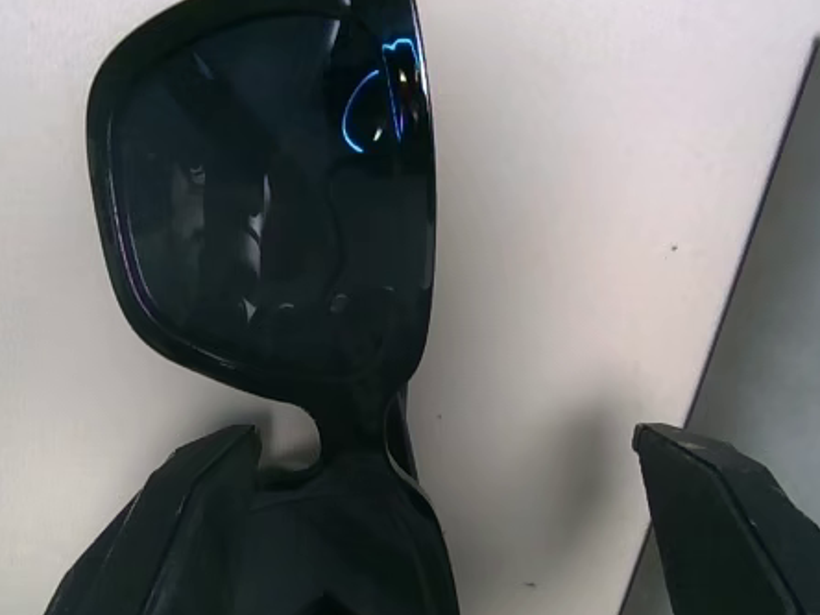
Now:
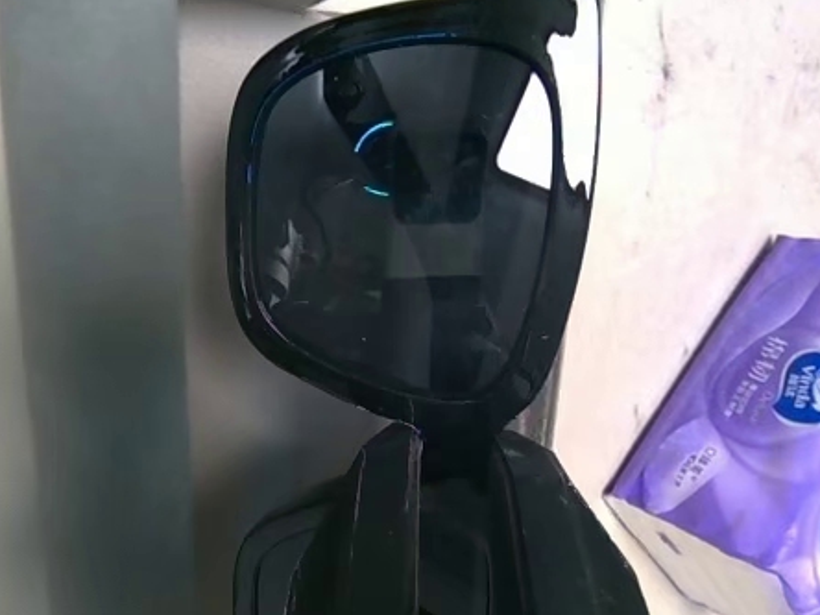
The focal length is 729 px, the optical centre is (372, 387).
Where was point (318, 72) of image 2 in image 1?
moved
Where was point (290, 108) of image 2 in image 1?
moved
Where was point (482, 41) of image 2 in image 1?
moved
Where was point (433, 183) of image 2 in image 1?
moved
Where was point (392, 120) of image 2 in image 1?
moved
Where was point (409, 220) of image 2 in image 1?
moved
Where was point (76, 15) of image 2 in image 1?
out of view
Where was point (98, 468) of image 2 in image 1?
[775, 477]
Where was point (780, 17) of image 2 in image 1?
out of view
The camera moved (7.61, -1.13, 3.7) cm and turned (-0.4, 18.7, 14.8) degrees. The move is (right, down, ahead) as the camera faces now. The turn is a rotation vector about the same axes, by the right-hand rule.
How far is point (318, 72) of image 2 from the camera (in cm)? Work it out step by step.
Same point in image 1: it moved, so can't triangulate
Depth ≈ 9.8 cm
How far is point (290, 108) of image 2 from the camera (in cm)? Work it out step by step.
Same point in image 1: it moved, so can't triangulate
Depth ≈ 10.0 cm
